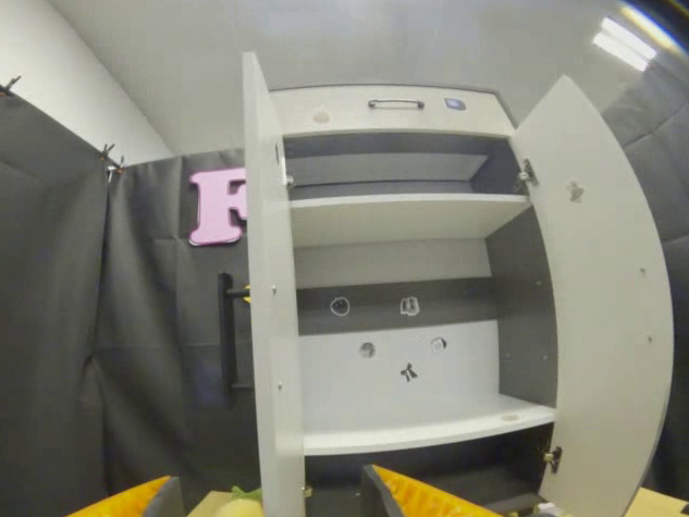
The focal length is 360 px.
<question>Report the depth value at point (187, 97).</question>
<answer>Roughly 2204 mm</answer>
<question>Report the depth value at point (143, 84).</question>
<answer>Roughly 1948 mm</answer>
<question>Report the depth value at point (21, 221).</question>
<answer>Roughly 783 mm</answer>
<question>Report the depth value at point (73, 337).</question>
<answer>Roughly 845 mm</answer>
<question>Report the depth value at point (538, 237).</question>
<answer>Roughly 628 mm</answer>
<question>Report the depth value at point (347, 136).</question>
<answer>Roughly 665 mm</answer>
